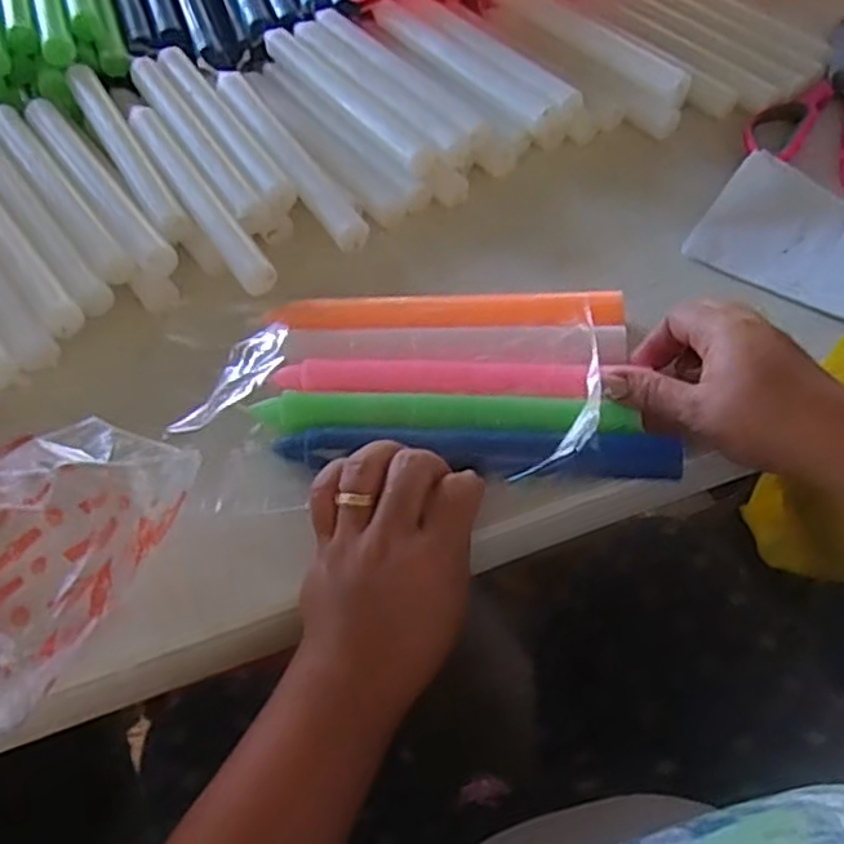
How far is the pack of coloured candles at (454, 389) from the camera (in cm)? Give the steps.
Edge pixels: (167, 437), (612, 402)
Physical size ≈ 24.3 cm
Size in pixels = √((612 − 167)² + (437 − 402)²) = 446 px
Focal length ≈ 770 px
Depth = focal length × physical size / size in pixels = 770 × 24.3 / 446 = 42.0 cm
